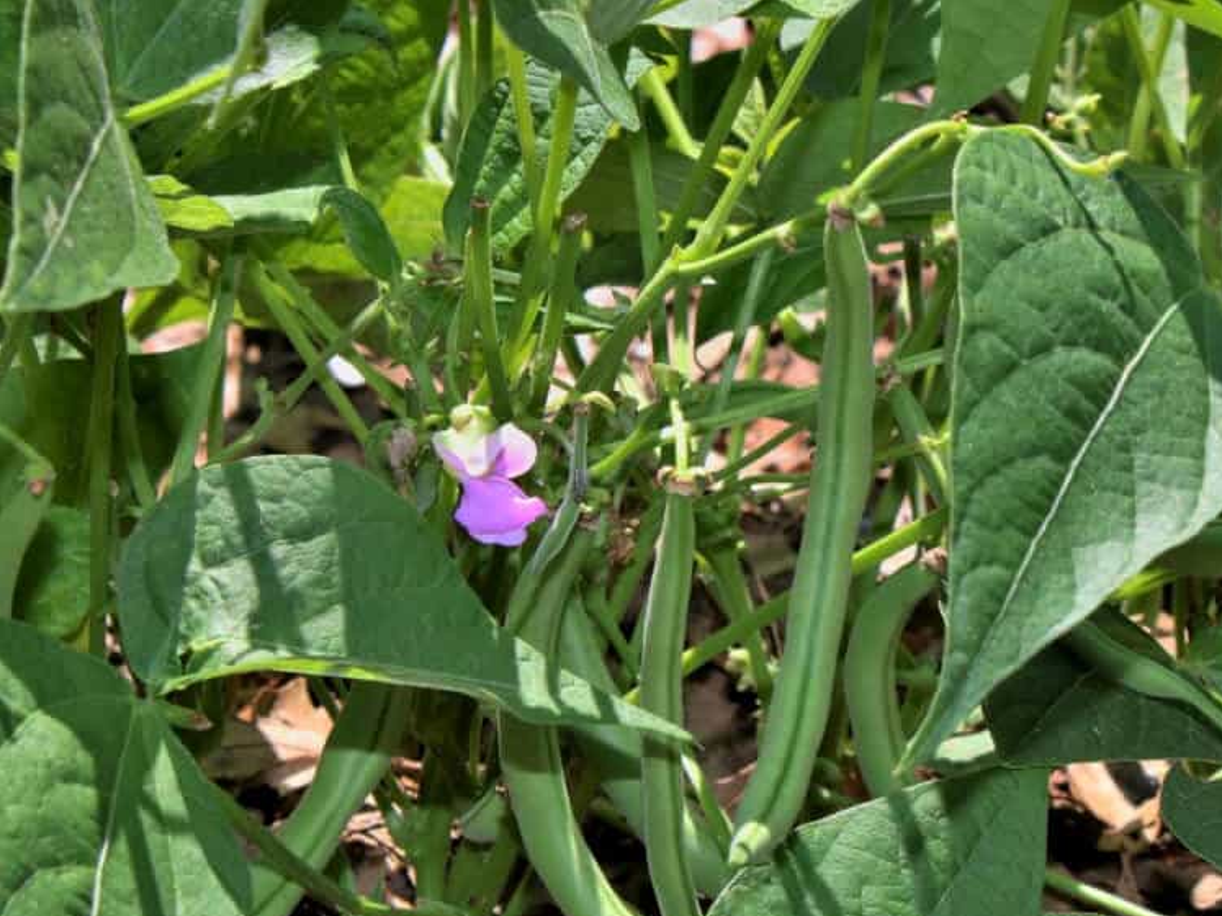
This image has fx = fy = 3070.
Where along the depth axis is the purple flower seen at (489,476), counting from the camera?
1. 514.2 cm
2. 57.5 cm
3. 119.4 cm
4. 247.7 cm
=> 2
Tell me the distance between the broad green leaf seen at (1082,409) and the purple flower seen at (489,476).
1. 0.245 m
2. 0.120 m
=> 2
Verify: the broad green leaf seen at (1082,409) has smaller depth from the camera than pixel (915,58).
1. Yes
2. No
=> 1
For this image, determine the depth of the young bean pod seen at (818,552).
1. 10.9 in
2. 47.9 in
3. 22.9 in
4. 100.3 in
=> 3
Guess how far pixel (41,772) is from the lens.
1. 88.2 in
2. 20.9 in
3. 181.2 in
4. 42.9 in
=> 2
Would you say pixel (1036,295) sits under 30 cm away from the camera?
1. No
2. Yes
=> 1
